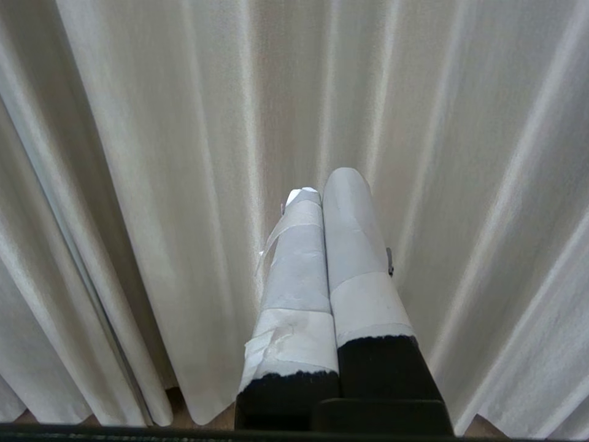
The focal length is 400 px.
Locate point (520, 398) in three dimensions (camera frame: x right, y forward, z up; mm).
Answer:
(555, 965, -437)

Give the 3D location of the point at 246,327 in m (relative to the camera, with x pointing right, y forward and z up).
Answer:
(-0.111, 0.896, -0.243)

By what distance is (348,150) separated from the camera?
0.646 m

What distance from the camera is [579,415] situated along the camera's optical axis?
969 mm

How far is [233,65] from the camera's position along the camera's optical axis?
0.545 metres

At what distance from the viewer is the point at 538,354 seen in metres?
0.871

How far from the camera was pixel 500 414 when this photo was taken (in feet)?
3.377

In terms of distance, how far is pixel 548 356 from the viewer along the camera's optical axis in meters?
0.859

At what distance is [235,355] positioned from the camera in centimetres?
94.6

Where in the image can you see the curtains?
(477, 185)

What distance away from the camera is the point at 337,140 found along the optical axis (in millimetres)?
634
